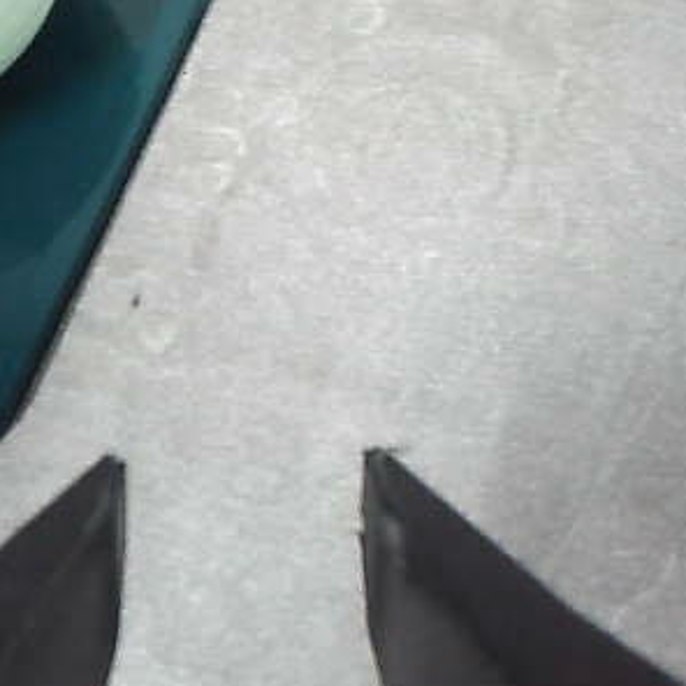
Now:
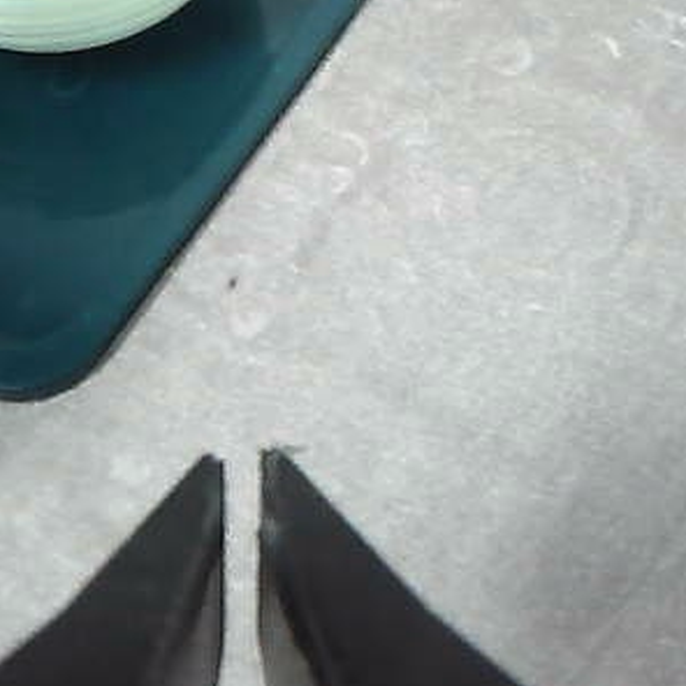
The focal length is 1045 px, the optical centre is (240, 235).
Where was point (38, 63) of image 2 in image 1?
out of view
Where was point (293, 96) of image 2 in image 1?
[160, 104]
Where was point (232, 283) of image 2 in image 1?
[135, 303]
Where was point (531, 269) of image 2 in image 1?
[422, 219]
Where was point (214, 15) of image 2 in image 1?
[67, 43]
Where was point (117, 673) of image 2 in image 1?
on the gripper
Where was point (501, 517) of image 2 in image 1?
[438, 469]
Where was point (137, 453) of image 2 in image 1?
hidden
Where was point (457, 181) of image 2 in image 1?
[335, 150]
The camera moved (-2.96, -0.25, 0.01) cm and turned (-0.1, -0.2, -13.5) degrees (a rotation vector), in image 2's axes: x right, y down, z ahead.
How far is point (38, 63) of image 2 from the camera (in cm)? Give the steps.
In image 1: out of view, so can't triangulate
Estimated depth ≈ 32.6 cm
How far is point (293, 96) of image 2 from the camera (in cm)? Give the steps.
In image 1: (160, 104)
Lens distortion: small
With the camera's turn undone = (160, 104) rotated by (0.1, 0.2, 13.5) degrees = (197, 88)
Disparity in x = 197 − 293 = -96 px
Pixels from centre = 197 − 240 = -43 px
Depth = (focal length × move right − pixels from centre × move ahead) ÷ disparity = (1045 × (-2.96) − (-43) × 0.01) ÷ (-96) = (-3093.2 − (-0.43)) ÷ (-96) = -3092.77 ÷ (-96) = 32.2 cm
